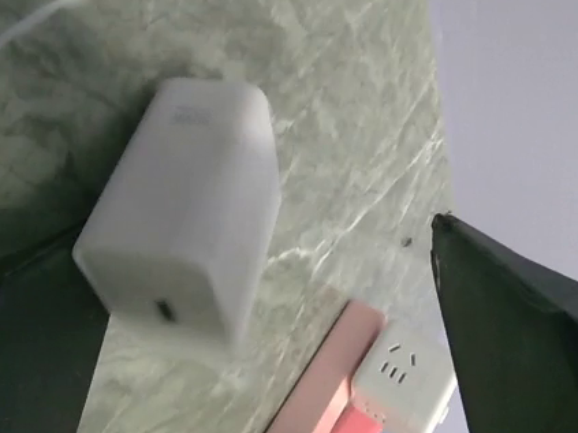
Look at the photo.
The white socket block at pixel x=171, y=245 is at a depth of 0.106 meters.
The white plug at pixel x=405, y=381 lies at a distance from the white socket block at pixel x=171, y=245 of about 0.284 meters.
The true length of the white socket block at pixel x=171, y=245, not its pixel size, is 0.068 meters.
